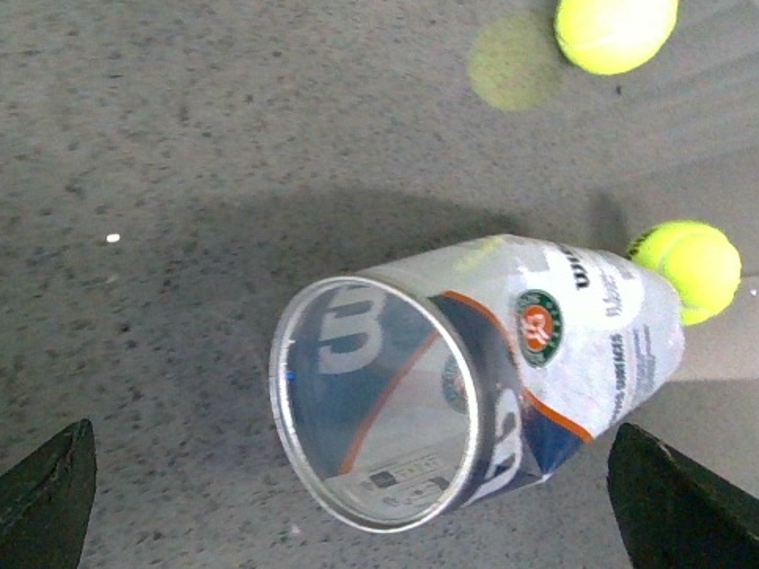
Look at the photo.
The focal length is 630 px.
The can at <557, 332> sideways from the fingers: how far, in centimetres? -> For the can at <557, 332>: 8.3 centimetres right.
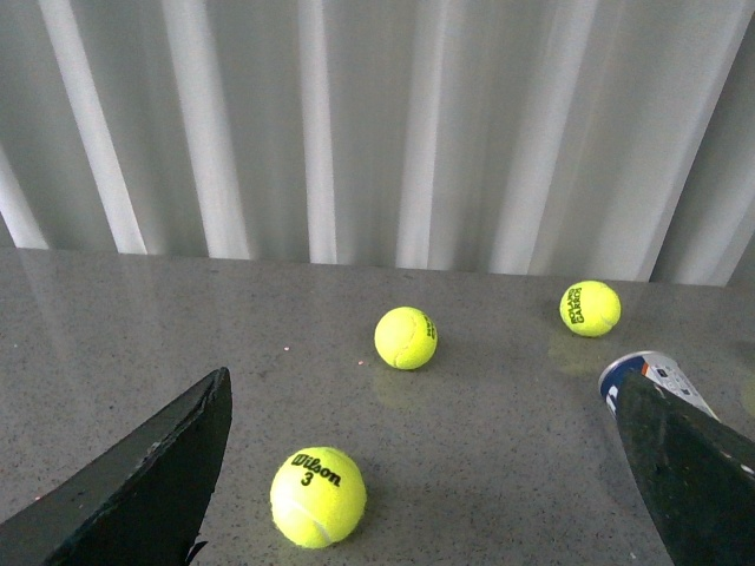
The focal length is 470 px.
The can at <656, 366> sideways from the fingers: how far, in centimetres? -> For the can at <656, 366>: 22.9 centimetres right.
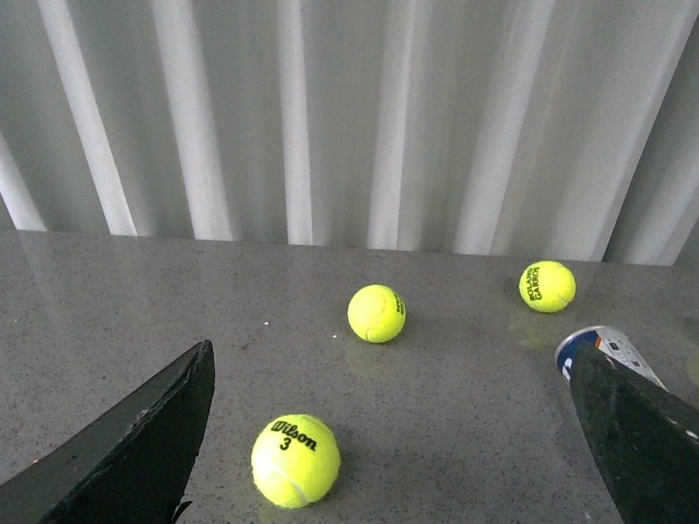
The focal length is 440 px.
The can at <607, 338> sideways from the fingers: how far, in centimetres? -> For the can at <607, 338>: 23.2 centimetres right.
